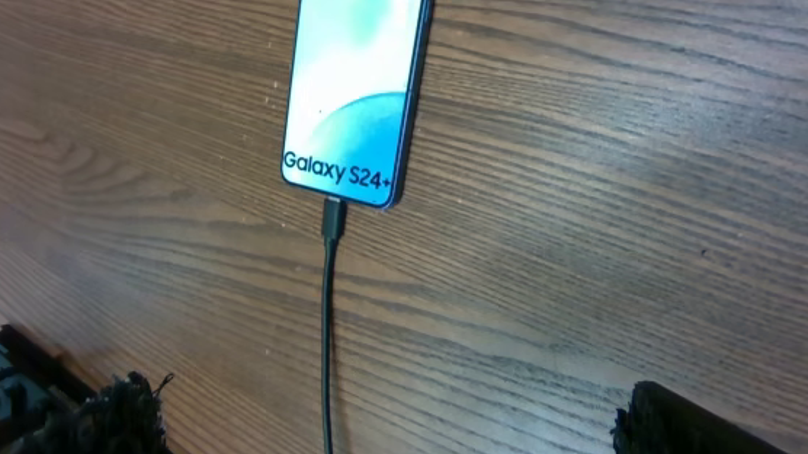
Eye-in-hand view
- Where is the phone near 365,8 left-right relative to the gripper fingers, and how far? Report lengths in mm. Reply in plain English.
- My estimate is 19mm to the left.
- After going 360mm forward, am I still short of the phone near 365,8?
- No
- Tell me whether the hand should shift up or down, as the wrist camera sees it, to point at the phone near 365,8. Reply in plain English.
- Head up to aim at the phone near 365,8.
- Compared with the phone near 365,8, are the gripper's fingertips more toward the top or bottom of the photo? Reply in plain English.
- The gripper's fingertips are closer to the bottom edge than the phone near 365,8.
